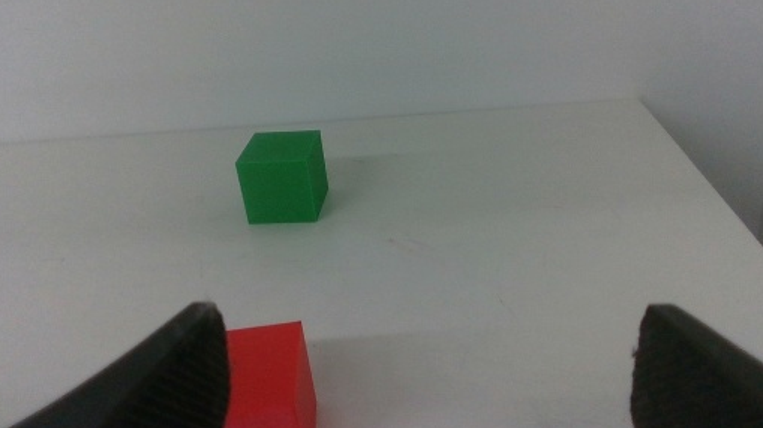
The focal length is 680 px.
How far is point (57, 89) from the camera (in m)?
0.644
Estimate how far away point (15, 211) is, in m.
0.537
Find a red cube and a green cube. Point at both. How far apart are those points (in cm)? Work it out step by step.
Red cube: at (267, 377), depth ≈ 27.0 cm
Green cube: at (282, 178), depth ≈ 46.9 cm
Difference across the image ≈ 8.1 cm
Depth difference = 46.9 - 27.0 = 19.9 cm
Straight-line distance = sqrt(difference across the image^2 + depth difference^2) = sqrt(8.1^2 + 19.9^2) = 21.5 cm
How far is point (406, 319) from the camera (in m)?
0.376
